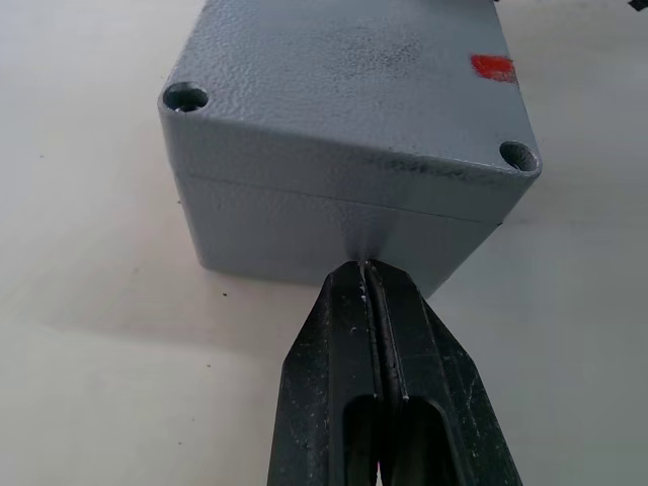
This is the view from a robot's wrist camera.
depth to the point at (255, 290)	113 millimetres
the point at (218, 292)/the point at (237, 46) closer to camera	the point at (237, 46)
the point at (187, 170) depth value	74 millimetres
Euclidean the point at (255, 290)–the point at (491, 190)	68 millimetres
distance from the point at (218, 292) to the point at (187, 170)	48 millimetres
Distance (the point at (347, 130), the point at (362, 165))	7 millimetres
the point at (491, 190) depth value	75 millimetres
